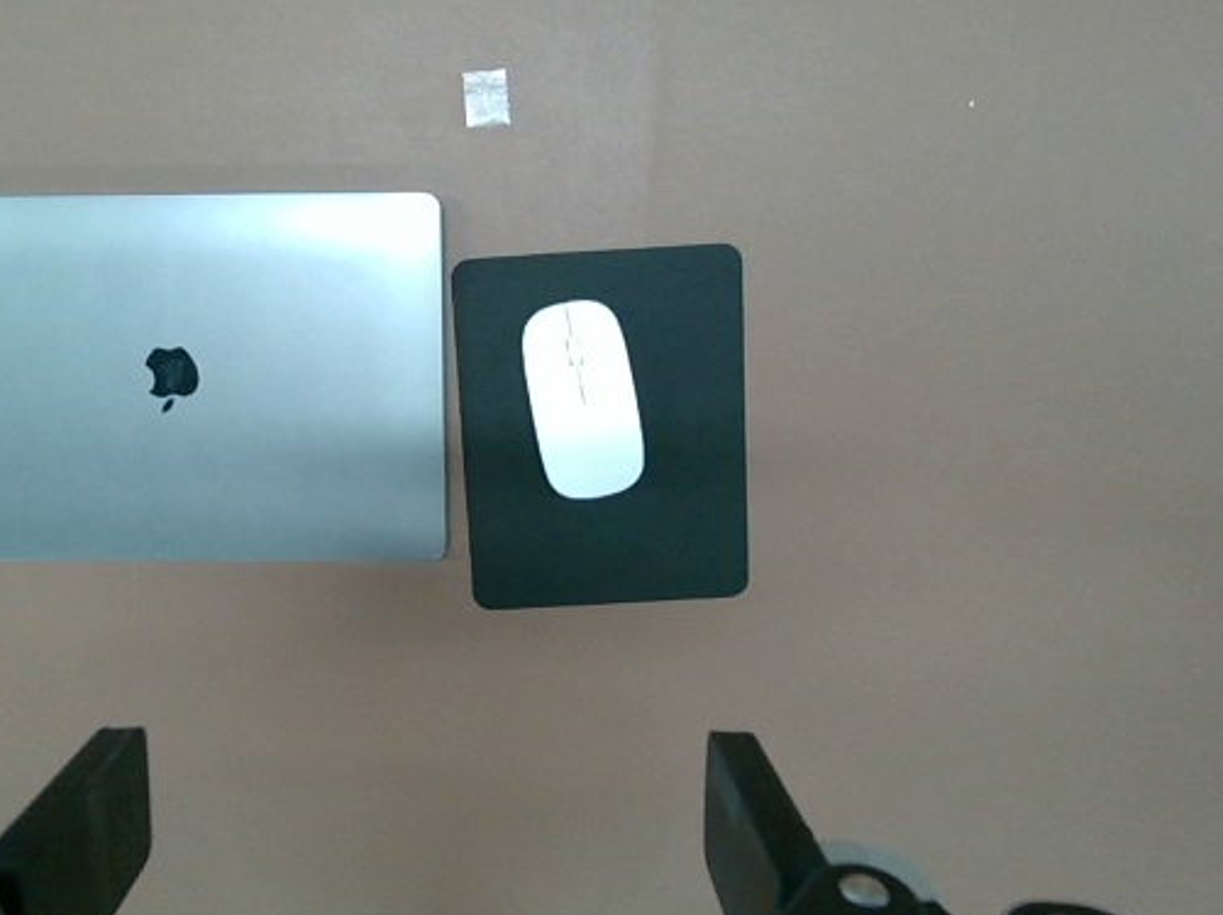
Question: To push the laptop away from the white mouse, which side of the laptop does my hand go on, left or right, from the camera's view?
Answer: right

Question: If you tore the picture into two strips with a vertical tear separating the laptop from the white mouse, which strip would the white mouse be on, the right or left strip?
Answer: right

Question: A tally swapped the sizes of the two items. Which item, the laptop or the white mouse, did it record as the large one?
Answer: the white mouse

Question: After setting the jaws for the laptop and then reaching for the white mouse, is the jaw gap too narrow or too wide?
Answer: too wide

